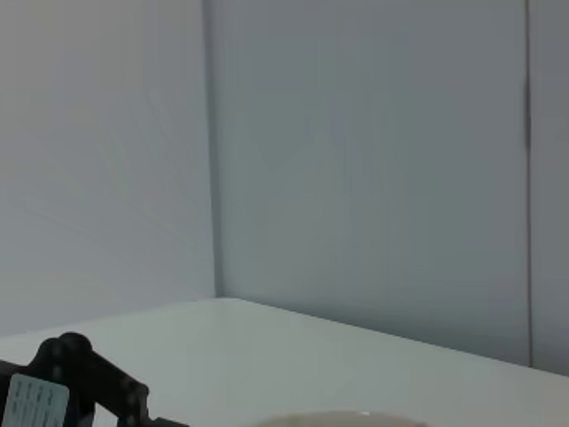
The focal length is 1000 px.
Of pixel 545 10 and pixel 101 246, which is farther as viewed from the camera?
pixel 101 246

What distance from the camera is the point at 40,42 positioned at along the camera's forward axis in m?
0.91

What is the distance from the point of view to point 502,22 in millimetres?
759

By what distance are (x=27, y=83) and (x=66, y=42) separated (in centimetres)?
5.5

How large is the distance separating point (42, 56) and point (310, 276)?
32.2 cm

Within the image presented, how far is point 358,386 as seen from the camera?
0.72m

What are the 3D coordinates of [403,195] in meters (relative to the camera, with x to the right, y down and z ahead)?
(0.099, -0.015, 0.853)

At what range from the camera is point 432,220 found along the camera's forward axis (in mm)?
832

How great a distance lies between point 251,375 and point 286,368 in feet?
0.10

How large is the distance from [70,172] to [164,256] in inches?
5.47

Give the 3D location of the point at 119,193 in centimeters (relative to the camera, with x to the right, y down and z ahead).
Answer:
(-16.2, -2.0, 97.5)

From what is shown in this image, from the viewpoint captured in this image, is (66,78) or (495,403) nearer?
(495,403)

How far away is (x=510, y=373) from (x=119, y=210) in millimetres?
422

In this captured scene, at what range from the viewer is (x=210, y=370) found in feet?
2.55

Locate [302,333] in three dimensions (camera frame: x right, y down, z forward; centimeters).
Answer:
(1.6, 10.7, 88.4)

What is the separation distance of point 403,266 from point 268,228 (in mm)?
177

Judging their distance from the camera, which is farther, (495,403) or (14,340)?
(14,340)

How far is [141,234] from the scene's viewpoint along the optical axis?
997mm

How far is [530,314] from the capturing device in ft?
2.53

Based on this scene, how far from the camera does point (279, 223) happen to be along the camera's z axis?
97.7 centimetres

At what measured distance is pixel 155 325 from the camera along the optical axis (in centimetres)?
93.9
